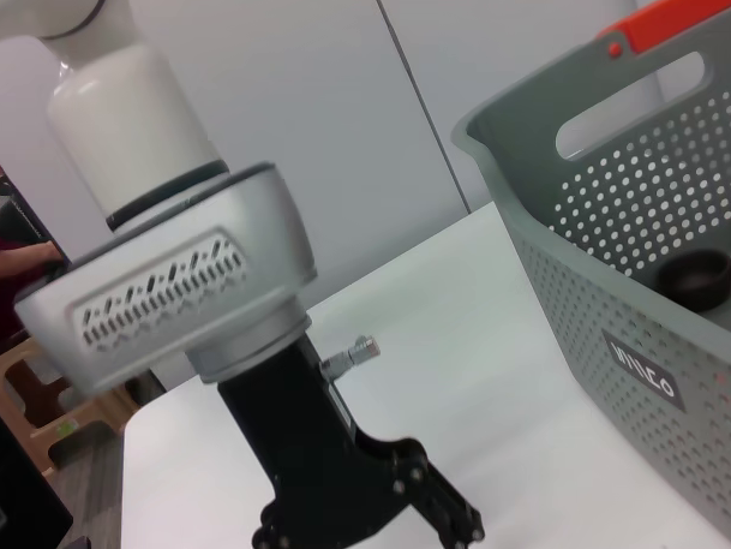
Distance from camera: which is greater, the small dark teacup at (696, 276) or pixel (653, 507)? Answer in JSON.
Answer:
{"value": "small dark teacup at (696, 276)"}
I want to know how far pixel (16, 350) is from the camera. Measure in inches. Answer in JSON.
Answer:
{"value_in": 82.8}
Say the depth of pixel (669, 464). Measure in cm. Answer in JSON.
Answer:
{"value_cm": 36.0}
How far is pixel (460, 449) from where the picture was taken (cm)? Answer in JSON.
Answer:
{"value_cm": 48.3}
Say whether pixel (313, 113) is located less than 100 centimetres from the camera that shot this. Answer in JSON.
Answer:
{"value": true}
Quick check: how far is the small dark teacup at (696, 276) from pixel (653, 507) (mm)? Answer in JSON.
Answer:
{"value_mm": 175}
